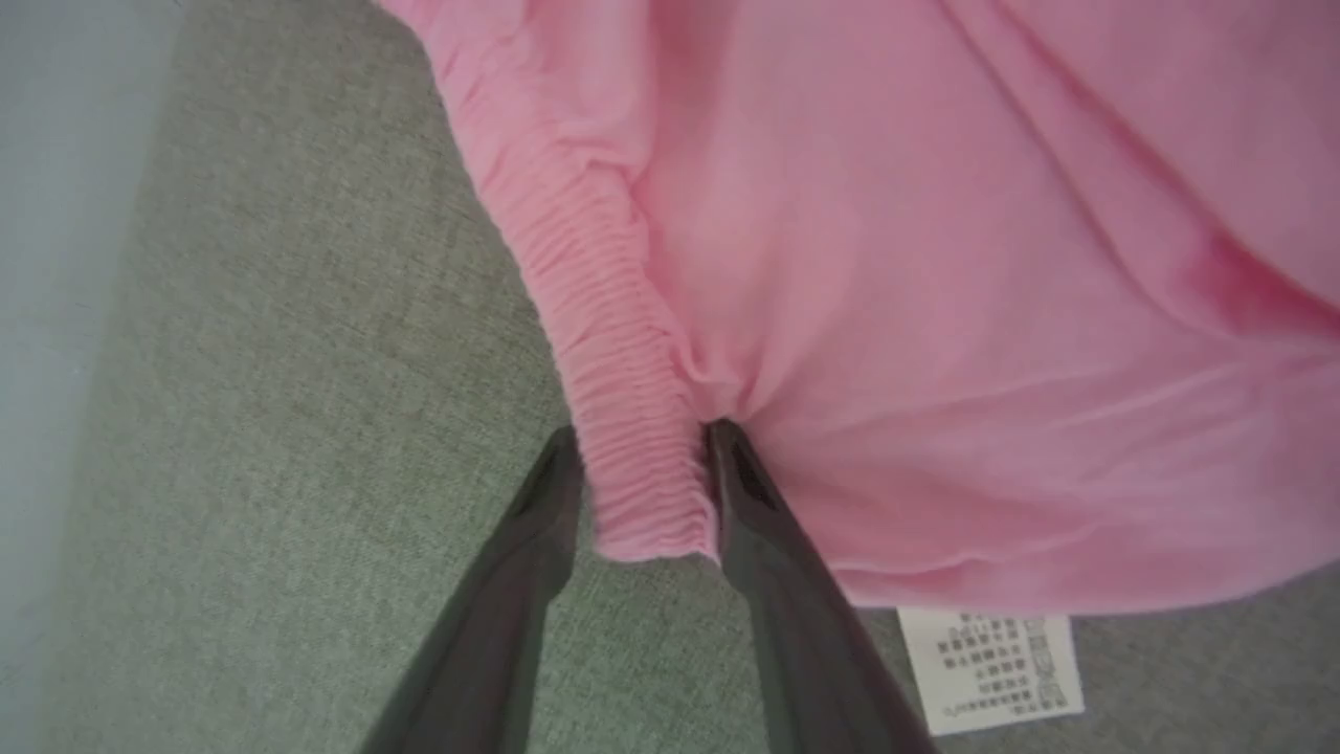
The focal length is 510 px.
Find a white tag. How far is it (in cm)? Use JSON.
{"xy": [992, 663], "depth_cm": 8.4}
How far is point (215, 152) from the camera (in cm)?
12.5
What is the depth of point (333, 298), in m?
0.115
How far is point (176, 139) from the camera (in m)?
0.128
